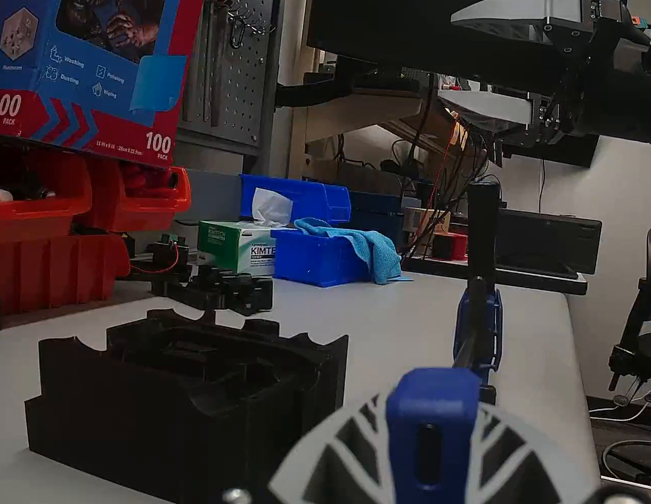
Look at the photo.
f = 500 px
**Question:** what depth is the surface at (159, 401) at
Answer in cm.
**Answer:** approximately 20.7 centimeters

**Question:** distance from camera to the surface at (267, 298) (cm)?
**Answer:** approximately 57.9 centimeters

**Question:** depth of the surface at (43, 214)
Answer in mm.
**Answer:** approximately 434 millimeters

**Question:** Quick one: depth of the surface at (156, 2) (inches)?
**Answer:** approximately 18.8 inches

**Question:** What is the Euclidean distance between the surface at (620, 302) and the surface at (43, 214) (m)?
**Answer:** approximately 2.598 meters

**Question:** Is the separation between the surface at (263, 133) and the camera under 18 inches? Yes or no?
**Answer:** no

